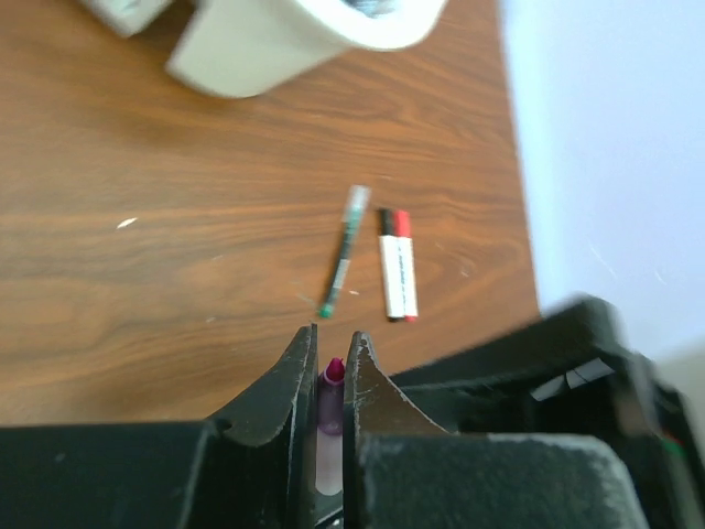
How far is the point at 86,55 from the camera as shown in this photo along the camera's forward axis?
275 millimetres

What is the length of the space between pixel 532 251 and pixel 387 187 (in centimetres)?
37.8

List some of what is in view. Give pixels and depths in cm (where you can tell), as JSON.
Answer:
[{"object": "pink marker", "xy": [329, 386]}, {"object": "thin dark pen", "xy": [343, 259], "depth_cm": 41.0}]

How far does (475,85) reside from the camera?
0.66 metres

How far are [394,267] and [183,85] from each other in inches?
10.24

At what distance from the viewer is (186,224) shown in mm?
311

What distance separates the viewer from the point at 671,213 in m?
0.65

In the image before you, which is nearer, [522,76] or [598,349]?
[598,349]

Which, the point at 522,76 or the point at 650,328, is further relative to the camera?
the point at 522,76

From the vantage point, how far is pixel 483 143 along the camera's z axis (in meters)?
0.65

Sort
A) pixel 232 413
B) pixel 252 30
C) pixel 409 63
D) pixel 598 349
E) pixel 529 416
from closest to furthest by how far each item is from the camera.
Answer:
pixel 232 413
pixel 598 349
pixel 529 416
pixel 252 30
pixel 409 63

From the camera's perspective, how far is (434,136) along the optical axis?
556 millimetres

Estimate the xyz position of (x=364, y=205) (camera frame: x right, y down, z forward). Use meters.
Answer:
(0.005, -0.065, 0.447)

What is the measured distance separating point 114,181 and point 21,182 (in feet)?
0.16

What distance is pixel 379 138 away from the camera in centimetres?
47.7

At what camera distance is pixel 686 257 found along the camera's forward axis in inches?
25.01

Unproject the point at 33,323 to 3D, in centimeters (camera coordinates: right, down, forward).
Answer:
(-18.5, 3.2, 24.1)
